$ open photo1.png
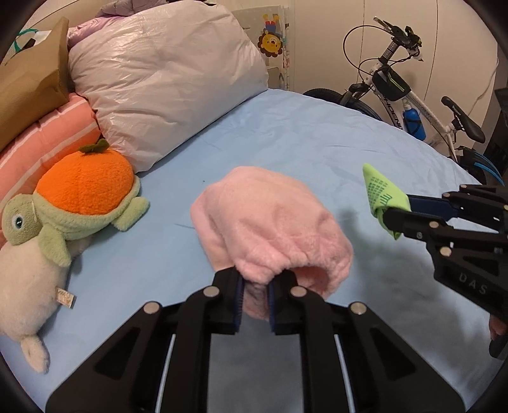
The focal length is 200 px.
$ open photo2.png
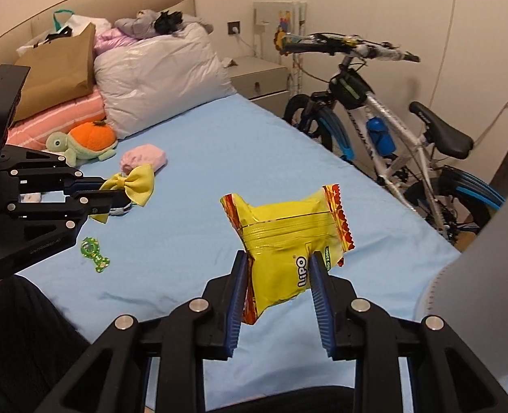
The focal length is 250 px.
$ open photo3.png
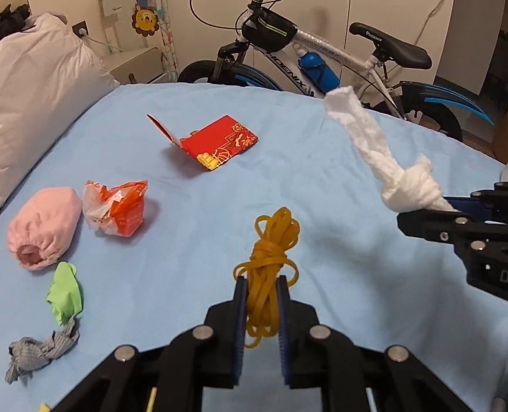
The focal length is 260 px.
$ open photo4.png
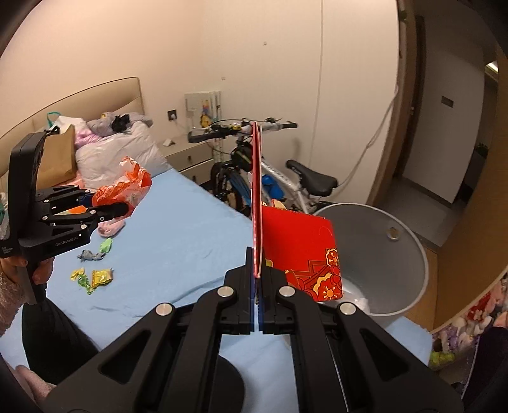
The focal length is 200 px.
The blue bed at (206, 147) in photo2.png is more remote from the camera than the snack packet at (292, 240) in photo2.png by 56.5 cm.
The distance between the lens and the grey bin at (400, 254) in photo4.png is 28.5 cm.
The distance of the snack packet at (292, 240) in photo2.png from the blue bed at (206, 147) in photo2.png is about 61.5 cm.
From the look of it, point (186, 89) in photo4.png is 145.9 cm from the camera.
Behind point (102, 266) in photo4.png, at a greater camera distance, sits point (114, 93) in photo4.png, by 44.0 cm.
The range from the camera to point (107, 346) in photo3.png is 18.6 cm.
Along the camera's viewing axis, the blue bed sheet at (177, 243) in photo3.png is 26.2 cm out.
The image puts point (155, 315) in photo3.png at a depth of 20.9 cm.
